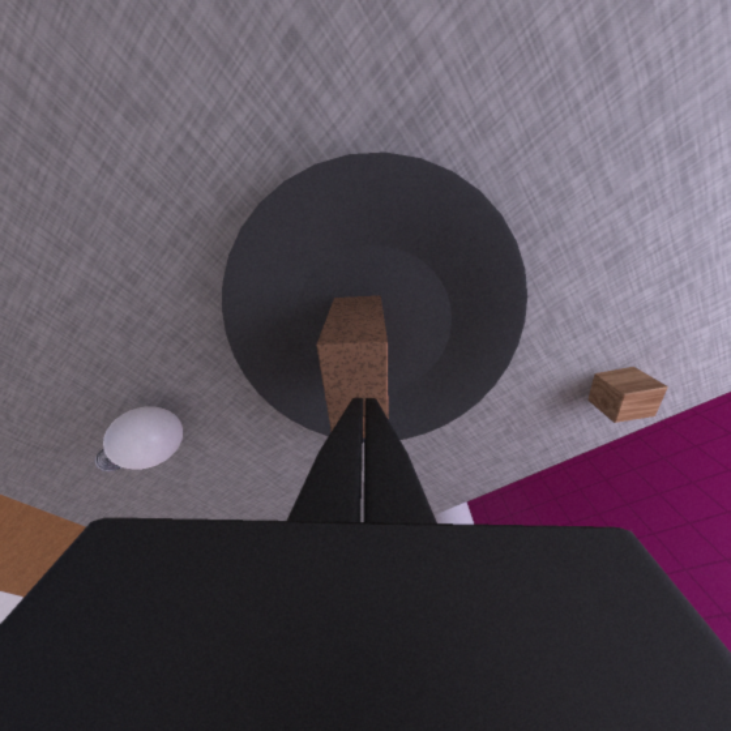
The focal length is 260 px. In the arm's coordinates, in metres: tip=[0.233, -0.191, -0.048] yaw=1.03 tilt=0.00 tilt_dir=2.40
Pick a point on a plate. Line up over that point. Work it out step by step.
Plate: at (390, 253)
Where the gripper would land: (364, 394)
Error right in the picture ≈ 0.017 m
Error up in the picture ≈ 0.061 m
Picture right, in the arm's axes = (cos(yaw), sin(yaw)) = (cos(1.03), sin(1.03)) = (0.515, 0.857)
Picture up, in the arm's axes = (-sin(yaw), cos(yaw)) = (-0.857, 0.515)
Move = error right × picture right + error up × picture up = 0.017 × (0.515, 0.857) + 0.061 × (-0.857, 0.515) = (-0.044, 0.046) m
Goal = tip + move = (0.233, -0.191) + (-0.044, 0.046) = (0.189, -0.145) m
Distance to move = √((-0.044)² + 0.046²) = 0.064 m
Lined up before moving (within 0.02 m)? 0.064 ≥ 0.02, so no
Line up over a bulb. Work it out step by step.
Bulb: at (140, 439)
Where the gripper would land: (364, 394)
Error right in the picture ≈ -0.191 m
Error up in the picture ≈ -0.082 m
Picture right, in the arm's axes = (cos(yaw), sin(yaw)) = (cos(1.03), sin(1.03)) = (0.515, 0.857)
Picture up, in the arm's axes = (-sin(yaw), cos(yaw)) = (-0.857, 0.515)
Move = error right × picture right + error up × picture up = -0.191 × (0.515, 0.857) + (-0.082) × (-0.857, 0.515) = (-0.028, -0.206) m
Goal = tip + move = (0.233, -0.191) + (-0.028, -0.206) = (0.205, -0.397) m
Distance to move = √((-0.028)² + (-0.206)²) = 0.208 m
Lined up before moving (within 0.02 m)? 0.208 ≥ 0.02, so no
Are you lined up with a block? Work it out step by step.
Block: at (627, 394)
Where the gripper would land: (364, 394)
Error right in the picture ≈ 0.212 m
Error up in the picture ≈ -0.037 m
Picture right, in the arm's axes = (cos(yaw), sin(yaw)) = (cos(1.03), sin(1.03)) = (0.515, 0.857)
Picture up, in the arm's axes = (-sin(yaw), cos(yaw)) = (-0.857, 0.515)
Move = error right × picture right + error up × picture up = 0.212 × (0.515, 0.857) + (-0.037) × (-0.857, 0.515) = (0.141, 0.163) m
Goal = tip + move = (0.233, -0.191) + (0.141, 0.163) = (0.374, -0.028) m
Distance to move = √(0.141² + 0.163²) = 0.216 m
Lined up (within 0.02 m)? 0.216 ≥ 0.02, so no
